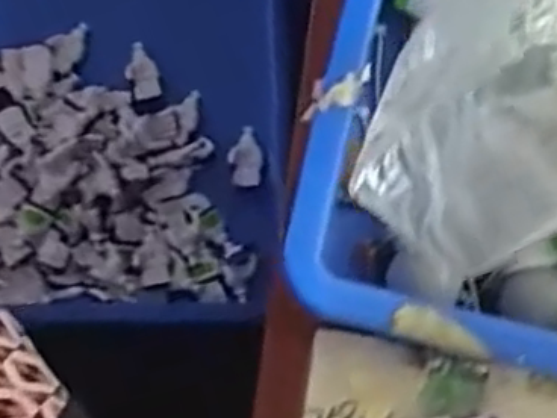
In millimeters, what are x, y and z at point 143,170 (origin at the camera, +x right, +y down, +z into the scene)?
(-115, -33, 773)

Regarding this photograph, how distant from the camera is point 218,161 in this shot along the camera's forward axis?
78.9cm

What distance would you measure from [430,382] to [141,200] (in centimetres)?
41.6

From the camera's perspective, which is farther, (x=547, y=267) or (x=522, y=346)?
(x=547, y=267)

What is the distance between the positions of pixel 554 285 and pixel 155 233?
1.298 ft

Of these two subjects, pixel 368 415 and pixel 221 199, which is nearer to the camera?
pixel 368 415

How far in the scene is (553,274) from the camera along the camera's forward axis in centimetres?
44.0

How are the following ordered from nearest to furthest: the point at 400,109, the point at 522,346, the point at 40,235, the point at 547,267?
the point at 400,109, the point at 522,346, the point at 547,267, the point at 40,235

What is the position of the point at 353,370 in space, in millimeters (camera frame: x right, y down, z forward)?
(33, 71, 402)

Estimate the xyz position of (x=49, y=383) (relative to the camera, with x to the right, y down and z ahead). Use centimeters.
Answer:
(-9.9, 7.6, 39.0)

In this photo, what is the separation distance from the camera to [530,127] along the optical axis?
357mm

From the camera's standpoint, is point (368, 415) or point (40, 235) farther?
point (40, 235)

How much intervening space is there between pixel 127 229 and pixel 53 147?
0.295 ft

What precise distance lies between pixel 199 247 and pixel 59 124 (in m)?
0.154

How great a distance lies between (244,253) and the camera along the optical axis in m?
0.761

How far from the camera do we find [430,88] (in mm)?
297

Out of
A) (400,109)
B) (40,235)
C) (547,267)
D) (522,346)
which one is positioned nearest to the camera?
(400,109)

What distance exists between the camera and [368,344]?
404 millimetres

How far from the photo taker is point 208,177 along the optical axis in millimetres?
786

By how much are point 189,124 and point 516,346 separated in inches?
18.85

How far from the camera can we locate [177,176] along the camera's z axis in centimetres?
78.2

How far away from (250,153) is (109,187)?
126 millimetres

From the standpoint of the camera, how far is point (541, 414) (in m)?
0.397
